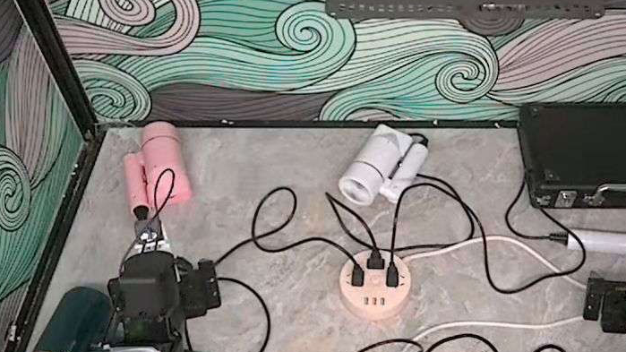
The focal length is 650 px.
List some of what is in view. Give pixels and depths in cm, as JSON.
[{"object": "black cable of folded dryer", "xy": [375, 260], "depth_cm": 99.0}]
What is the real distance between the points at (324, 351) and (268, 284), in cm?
14.6
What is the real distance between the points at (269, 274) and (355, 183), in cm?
20.4
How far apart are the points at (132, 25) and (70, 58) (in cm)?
14.3
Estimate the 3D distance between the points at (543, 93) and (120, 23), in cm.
77.1
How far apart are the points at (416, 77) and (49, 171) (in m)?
0.677
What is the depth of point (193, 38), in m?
1.136
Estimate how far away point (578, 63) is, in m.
1.183
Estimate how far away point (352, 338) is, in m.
0.957
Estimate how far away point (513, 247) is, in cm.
105.5
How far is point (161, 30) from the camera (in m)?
1.127
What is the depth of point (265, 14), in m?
1.104
